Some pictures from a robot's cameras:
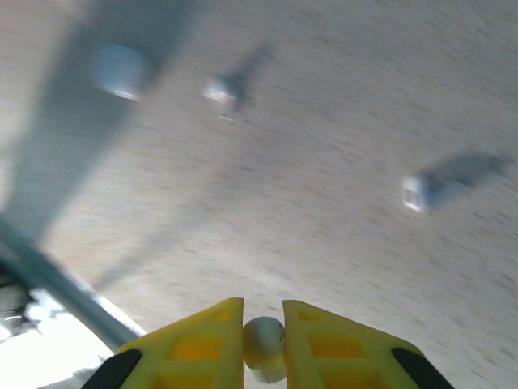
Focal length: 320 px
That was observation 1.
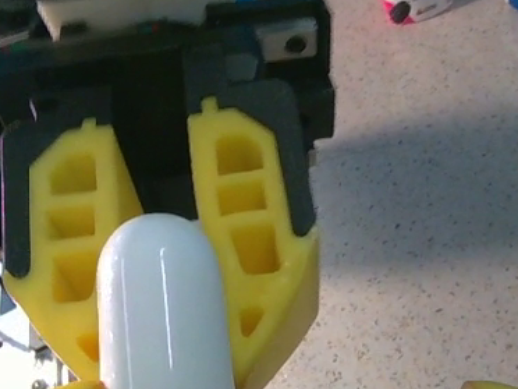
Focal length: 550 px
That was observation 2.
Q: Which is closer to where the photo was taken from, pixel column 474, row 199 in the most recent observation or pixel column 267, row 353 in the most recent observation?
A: Pixel column 267, row 353 in the most recent observation.
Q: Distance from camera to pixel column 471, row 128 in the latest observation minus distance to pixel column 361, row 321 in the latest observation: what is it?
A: 5.7 centimeters.
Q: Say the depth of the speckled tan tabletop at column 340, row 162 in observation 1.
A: 22.1 centimeters.
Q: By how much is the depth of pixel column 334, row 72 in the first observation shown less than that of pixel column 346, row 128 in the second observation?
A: 25.5 centimeters.
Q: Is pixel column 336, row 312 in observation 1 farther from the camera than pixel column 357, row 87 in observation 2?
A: No.
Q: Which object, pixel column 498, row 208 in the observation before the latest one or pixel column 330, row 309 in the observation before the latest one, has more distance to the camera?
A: Pixel column 330, row 309 in the observation before the latest one.
